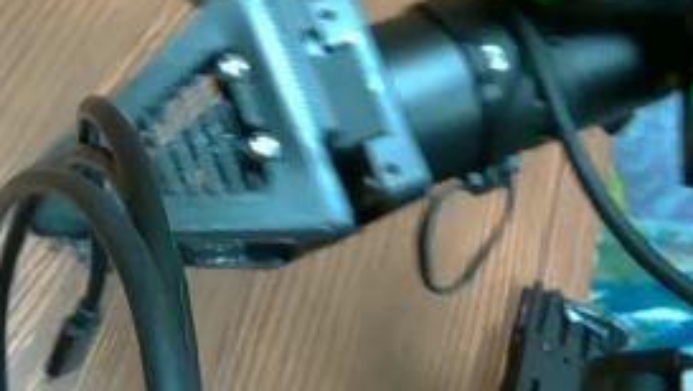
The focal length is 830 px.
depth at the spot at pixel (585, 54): 264 millimetres.
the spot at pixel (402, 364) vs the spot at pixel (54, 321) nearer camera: The spot at pixel (54, 321).
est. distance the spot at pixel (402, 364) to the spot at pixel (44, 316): 260 millimetres.
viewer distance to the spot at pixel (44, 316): 503 millimetres.
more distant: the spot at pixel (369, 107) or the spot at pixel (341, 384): The spot at pixel (341, 384).
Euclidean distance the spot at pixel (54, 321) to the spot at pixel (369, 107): 357 millimetres.
